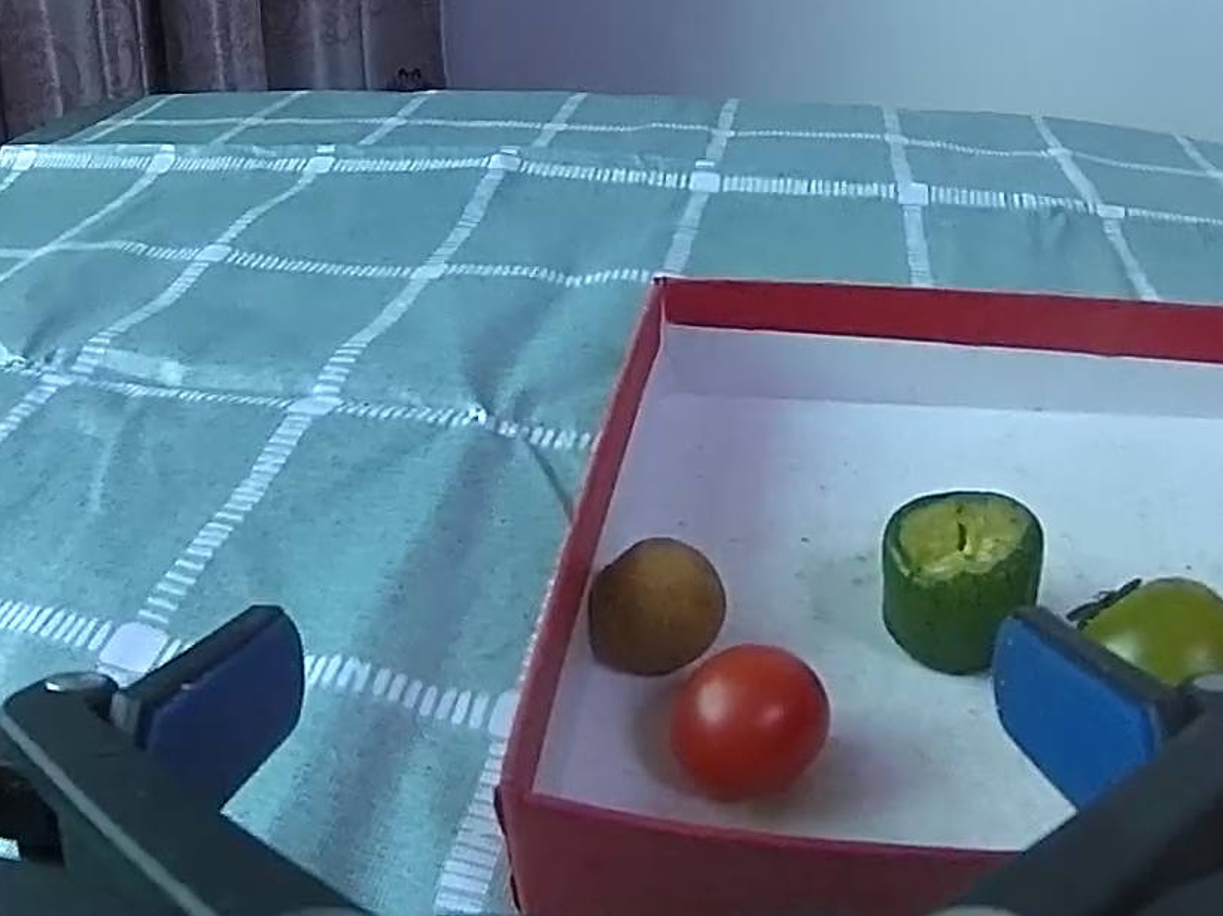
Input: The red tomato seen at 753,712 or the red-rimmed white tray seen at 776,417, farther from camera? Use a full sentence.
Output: For the red tomato seen at 753,712 versus the red-rimmed white tray seen at 776,417, the deeper object is the red-rimmed white tray.
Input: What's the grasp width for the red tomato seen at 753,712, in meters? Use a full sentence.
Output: The real-world width of the red tomato seen at 753,712 is close to 0.028 m.
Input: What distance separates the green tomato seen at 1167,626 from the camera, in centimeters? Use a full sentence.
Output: Along the camera's viewing axis, the green tomato seen at 1167,626 is 18.0 cm out.
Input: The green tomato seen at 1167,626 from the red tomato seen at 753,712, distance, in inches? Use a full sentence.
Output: distance from the green tomato seen at 1167,626 to the red tomato seen at 753,712 is roughly 3.0 in
